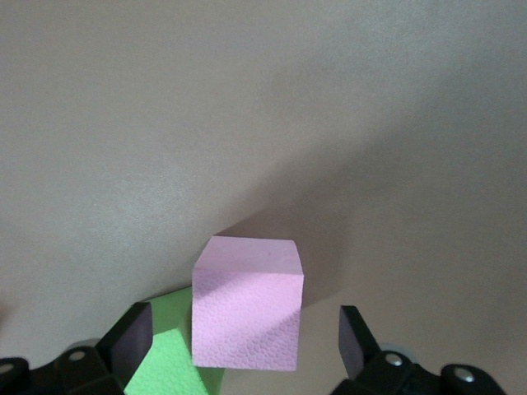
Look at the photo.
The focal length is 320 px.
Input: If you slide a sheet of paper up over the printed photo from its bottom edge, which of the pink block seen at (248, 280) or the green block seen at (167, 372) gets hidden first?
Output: The green block.
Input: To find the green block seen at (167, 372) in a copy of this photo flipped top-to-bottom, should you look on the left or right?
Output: Left.
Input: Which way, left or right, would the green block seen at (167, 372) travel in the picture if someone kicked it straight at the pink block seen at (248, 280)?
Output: Right.
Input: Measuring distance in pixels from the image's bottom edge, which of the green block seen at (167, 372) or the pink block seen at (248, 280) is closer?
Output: The green block.
